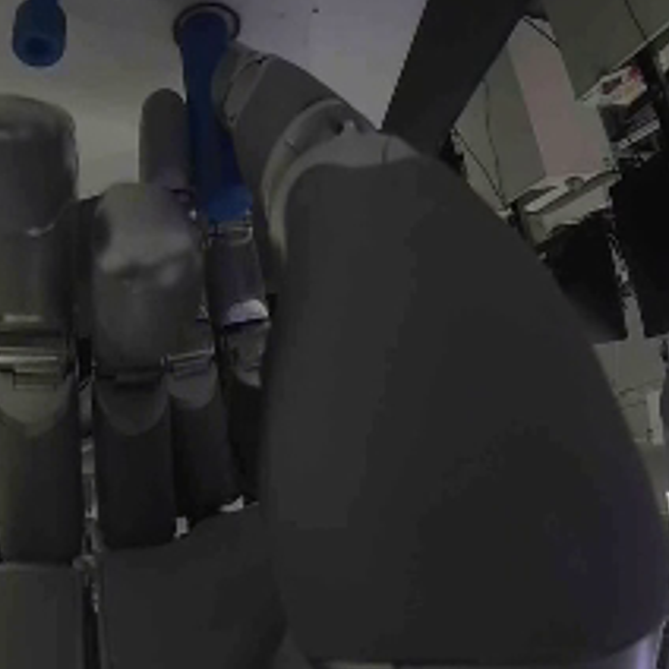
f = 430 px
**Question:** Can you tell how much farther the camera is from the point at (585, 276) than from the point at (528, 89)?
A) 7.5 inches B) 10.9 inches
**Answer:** A)

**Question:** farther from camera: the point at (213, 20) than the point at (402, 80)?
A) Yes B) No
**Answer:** B)

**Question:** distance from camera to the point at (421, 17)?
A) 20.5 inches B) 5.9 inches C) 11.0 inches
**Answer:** B)

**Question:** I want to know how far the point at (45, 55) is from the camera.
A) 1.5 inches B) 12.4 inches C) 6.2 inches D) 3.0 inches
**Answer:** D)

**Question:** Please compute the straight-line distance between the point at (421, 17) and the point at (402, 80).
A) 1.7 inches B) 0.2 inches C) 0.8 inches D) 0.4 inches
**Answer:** A)

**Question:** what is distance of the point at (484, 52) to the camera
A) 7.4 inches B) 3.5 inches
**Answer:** A)

